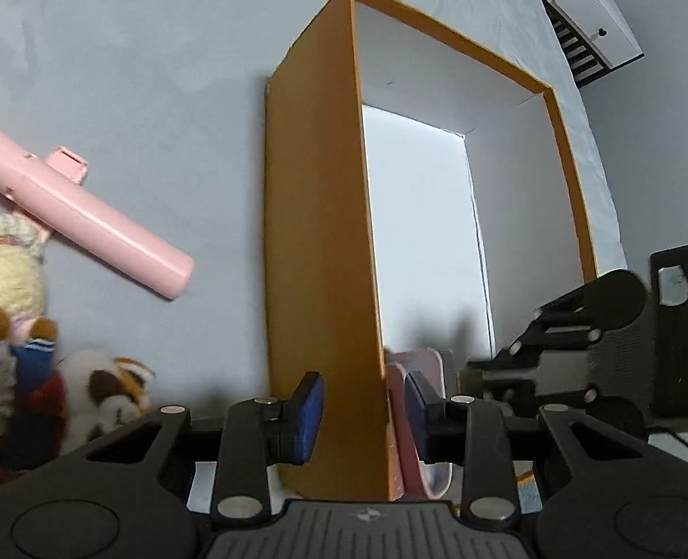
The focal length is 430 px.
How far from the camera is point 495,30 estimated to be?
587 mm

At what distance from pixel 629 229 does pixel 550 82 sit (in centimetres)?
83.5

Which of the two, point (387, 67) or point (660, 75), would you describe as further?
point (660, 75)

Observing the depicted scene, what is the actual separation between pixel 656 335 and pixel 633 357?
0.06 m

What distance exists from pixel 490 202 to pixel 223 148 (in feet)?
0.81

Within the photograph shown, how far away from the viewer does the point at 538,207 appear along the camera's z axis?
33.5 cm

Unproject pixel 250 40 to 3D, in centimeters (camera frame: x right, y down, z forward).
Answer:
(-8.0, -19.8, 31.2)

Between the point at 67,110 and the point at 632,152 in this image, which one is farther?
the point at 632,152

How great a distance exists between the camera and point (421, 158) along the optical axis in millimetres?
375

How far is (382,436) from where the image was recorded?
0.16m

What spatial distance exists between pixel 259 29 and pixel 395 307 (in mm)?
262

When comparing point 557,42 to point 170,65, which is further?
point 557,42

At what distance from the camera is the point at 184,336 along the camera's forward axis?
23.8 cm

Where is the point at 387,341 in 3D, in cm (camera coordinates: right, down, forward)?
(3.2, 4.6, 31.3)

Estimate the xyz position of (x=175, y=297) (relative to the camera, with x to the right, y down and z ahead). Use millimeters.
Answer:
(-95, 10, 230)

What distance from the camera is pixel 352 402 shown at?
184mm

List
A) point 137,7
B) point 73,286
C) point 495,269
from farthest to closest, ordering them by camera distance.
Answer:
point 495,269
point 137,7
point 73,286

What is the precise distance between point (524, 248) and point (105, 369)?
0.33 meters

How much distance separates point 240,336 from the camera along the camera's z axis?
257mm

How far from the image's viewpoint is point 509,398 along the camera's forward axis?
0.889 feet

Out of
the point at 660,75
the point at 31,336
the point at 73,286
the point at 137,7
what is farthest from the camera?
the point at 660,75

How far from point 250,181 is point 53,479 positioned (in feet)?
0.82

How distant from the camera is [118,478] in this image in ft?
0.20
